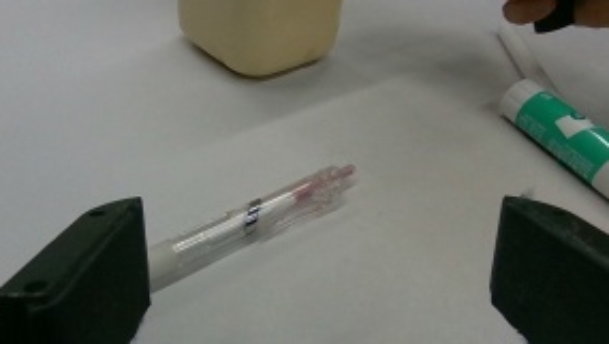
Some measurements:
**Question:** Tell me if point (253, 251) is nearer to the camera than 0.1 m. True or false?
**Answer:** false

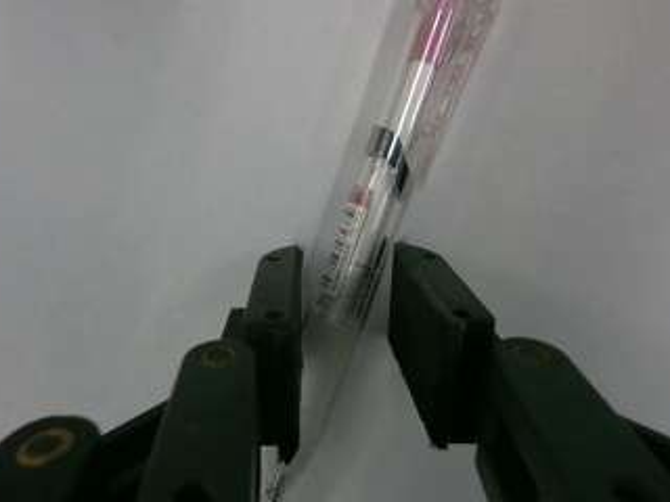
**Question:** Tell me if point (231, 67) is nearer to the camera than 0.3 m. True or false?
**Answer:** true

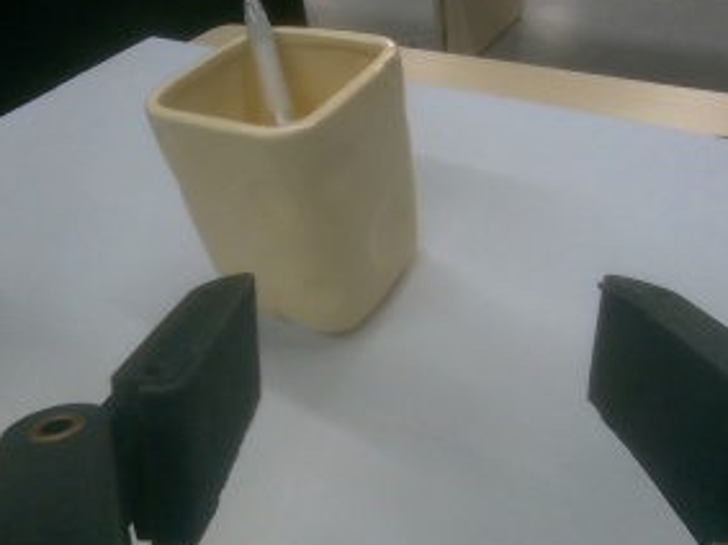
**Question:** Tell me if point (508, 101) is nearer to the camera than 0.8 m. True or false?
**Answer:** true

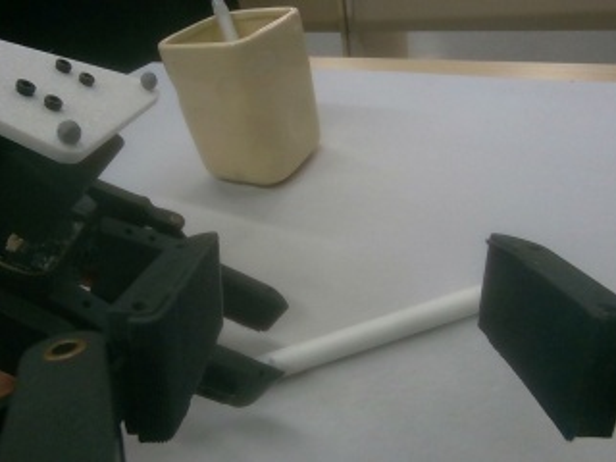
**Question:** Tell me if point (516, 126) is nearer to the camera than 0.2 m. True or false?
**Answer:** false

